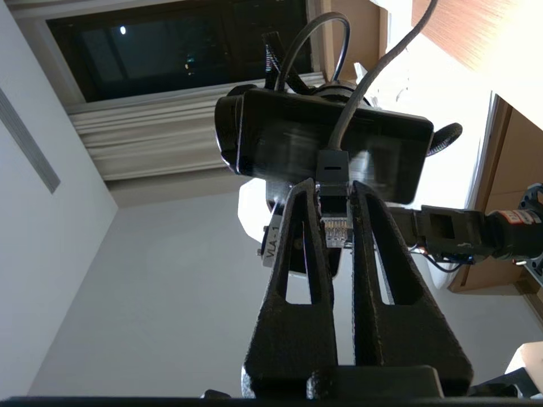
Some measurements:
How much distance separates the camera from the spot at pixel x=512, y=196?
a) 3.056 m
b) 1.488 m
b
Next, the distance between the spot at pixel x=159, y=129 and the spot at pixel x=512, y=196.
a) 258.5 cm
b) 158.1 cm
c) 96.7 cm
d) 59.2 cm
a
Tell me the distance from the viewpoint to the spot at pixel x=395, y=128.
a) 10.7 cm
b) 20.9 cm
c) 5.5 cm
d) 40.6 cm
b
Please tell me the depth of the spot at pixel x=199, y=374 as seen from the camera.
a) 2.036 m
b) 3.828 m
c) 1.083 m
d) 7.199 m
a
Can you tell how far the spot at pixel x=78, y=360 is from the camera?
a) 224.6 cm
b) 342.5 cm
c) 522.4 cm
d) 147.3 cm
a
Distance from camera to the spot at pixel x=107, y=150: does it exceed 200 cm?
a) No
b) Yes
b
